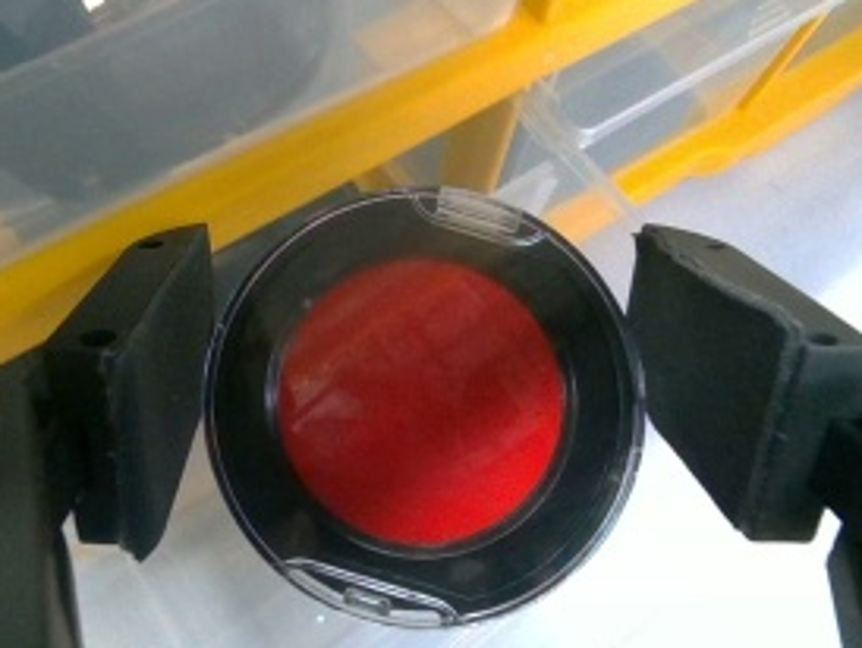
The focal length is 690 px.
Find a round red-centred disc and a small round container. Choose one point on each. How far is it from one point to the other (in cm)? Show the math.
Round red-centred disc: at (419, 375), depth ≈ 8.6 cm
Small round container: at (426, 419), depth ≈ 8.5 cm
Difference in the image plane ≈ 0.5 cm
Depth difference = 8.6 − 8.5 = 0.1 cm
Straight-line distance = √(difference in the image plane² + depth difference²) = √(0.5² + 0.1²) = 0.5 cm
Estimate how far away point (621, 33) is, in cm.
12.5
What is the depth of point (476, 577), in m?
0.081
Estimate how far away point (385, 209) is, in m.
0.089
